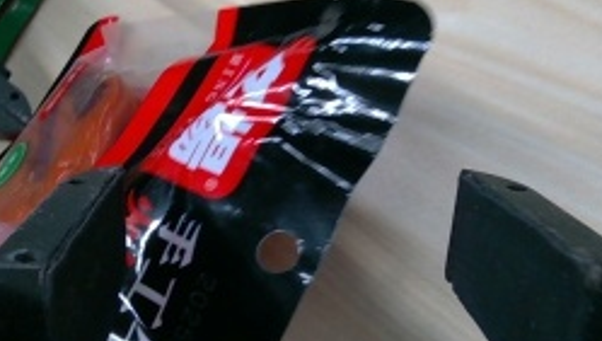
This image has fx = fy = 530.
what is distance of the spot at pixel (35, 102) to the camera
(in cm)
19.8 cm.
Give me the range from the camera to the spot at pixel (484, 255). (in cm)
9.3 cm.
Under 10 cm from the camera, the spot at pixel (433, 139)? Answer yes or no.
No.
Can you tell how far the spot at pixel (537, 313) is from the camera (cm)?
8.0 cm.
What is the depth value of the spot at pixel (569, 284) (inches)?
2.9 in.
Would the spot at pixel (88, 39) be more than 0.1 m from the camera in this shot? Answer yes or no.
Yes.
